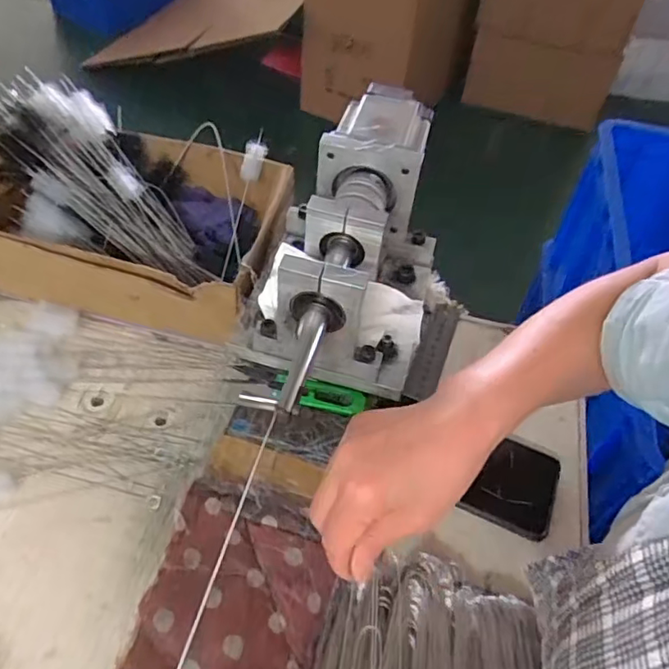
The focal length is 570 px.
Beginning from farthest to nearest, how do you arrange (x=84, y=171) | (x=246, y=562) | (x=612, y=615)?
(x=84, y=171) > (x=246, y=562) > (x=612, y=615)

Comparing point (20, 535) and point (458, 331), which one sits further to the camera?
point (458, 331)

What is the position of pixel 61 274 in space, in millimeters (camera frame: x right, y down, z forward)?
(-244, -54, 501)

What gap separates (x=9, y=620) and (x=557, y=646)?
355 mm

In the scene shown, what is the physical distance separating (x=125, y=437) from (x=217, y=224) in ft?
0.79

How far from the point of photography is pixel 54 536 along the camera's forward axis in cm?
43.1

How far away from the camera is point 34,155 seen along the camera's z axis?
1.734ft

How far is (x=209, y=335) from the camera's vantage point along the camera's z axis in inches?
21.58

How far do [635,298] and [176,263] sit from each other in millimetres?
396

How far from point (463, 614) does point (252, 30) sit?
2217 mm

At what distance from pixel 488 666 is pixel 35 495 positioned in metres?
0.35

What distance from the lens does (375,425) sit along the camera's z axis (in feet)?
1.12

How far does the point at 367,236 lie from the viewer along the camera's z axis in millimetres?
429

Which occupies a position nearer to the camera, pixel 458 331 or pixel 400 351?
pixel 400 351

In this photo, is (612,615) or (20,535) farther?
(20,535)

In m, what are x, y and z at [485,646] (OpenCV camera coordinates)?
(0.100, 0.207, 0.388)

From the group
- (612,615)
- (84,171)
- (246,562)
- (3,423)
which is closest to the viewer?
(612,615)

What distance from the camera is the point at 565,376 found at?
1.183ft

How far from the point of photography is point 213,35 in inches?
85.18

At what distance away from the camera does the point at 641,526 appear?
27.7 centimetres

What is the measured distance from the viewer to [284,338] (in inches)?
17.22

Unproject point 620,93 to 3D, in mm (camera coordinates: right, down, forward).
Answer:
(1169, -993, 2324)

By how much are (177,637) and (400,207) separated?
362 millimetres
